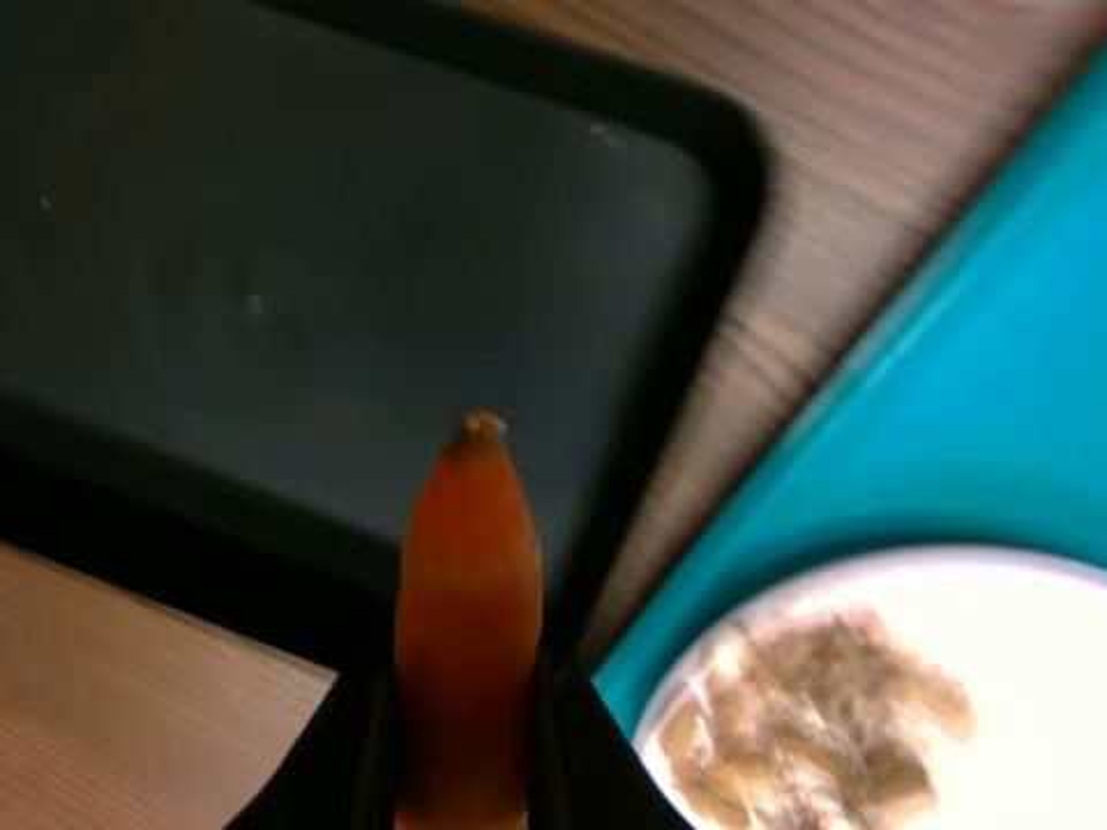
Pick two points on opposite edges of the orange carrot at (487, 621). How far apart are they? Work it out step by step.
True span ≈ 1.7 cm
Edges: (397, 621), (540, 621)
Span in pixels = 540 − 397 = 143 px
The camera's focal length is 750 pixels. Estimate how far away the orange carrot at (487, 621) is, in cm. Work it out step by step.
Distance = focal length × true span ÷ span in pixels = 750 × 1.7 ÷ 143 = 8.9 cm
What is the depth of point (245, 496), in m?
0.261
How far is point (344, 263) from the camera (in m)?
0.233
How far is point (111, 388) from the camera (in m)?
0.258
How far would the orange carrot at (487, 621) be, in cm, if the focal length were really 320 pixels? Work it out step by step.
Distance = focal length × true span ÷ span in pixels = 320 × 1.7 ÷ 143 = 3.8 cm
